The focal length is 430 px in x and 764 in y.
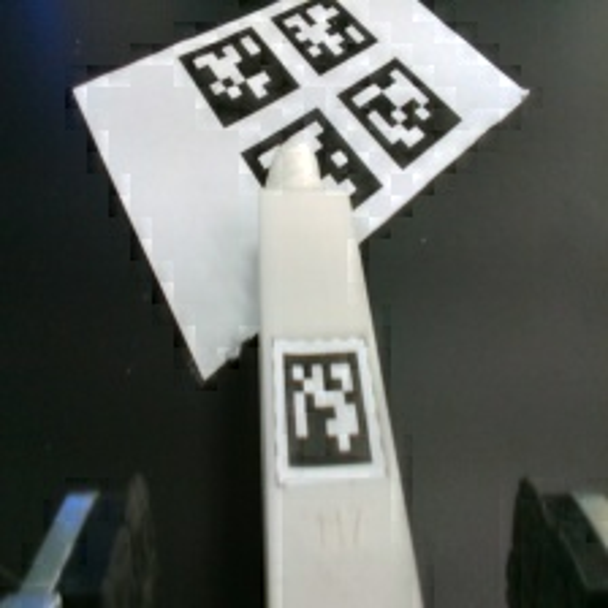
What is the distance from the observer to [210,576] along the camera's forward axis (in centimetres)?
11.4

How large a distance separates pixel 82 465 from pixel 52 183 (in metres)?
0.087

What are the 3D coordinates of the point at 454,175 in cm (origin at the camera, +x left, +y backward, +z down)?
(-6.9, -20.4, -3.3)

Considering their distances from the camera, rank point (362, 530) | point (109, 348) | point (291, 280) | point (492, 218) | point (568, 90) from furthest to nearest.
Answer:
point (568, 90) → point (492, 218) → point (109, 348) → point (291, 280) → point (362, 530)

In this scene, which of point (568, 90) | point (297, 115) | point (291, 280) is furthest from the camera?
point (568, 90)

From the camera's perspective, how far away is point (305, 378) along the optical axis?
0.106m

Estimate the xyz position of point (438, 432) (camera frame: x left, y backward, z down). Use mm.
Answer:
(-42, -139, 24)

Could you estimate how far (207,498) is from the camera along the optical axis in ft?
0.405

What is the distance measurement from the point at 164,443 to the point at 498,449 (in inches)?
4.14

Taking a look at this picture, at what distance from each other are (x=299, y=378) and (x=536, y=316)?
0.358 ft

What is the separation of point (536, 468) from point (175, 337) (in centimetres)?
12.1

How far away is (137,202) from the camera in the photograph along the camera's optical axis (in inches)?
6.97

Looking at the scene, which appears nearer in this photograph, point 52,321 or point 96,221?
point 52,321

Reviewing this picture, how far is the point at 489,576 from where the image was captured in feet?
0.393

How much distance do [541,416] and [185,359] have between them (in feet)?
0.395

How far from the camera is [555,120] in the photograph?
23.5 centimetres

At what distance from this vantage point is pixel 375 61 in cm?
24.9

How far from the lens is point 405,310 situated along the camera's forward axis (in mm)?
162

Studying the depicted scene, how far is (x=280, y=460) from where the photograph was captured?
9.5cm

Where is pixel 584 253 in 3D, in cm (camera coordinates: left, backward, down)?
(-12.0, -18.6, -1.1)

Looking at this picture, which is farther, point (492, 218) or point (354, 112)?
point (354, 112)

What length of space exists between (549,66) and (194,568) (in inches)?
10.33

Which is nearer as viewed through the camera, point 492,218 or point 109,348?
point 109,348
